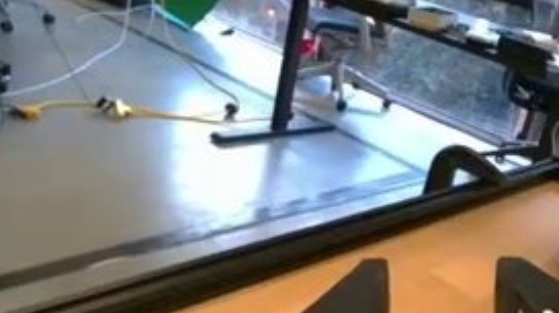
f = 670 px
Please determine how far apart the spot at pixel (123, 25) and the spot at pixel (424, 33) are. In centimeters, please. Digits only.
273

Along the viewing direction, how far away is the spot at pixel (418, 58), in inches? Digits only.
159

